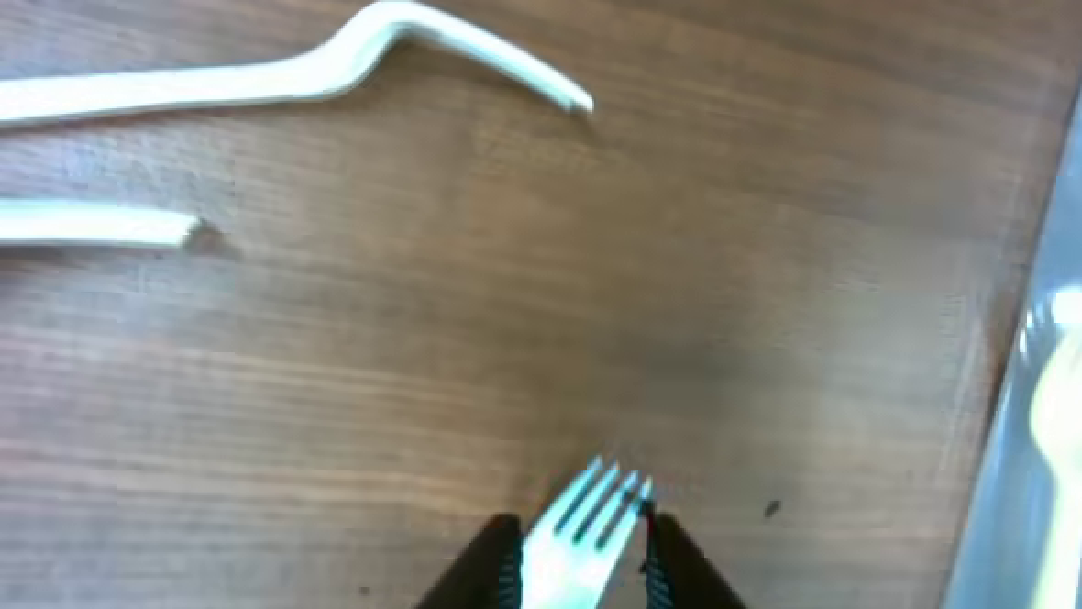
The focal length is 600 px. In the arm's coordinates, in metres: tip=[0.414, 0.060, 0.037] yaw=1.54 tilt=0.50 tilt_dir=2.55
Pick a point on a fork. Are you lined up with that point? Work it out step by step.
Fork: at (573, 549)
Where the gripper would land: (521, 457)
Offset right in the image ≈ 0.014 m
Offset up in the image ≈ -0.025 m
Image right, in the arm's axes = (cos(yaw), sin(yaw)) = (cos(1.54), sin(1.54)) = (0.031, 1.000)
Image up, in the arm's axes = (-sin(yaw), cos(yaw)) = (-1.000, 0.031)
Move = offset right · image right + offset up · image up = 0.014 · (0.031, 1.000) + (-0.025) · (-1.000, 0.031) = (0.025, 0.013) m
Target = tip + move = (0.414, 0.060) + (0.025, 0.013) = (0.439, 0.073) m
Length of the move = √(0.025² + 0.013²) = 0.028 m
Lined up (within 0.02 m)? 0.028 ≥ 0.02, so no
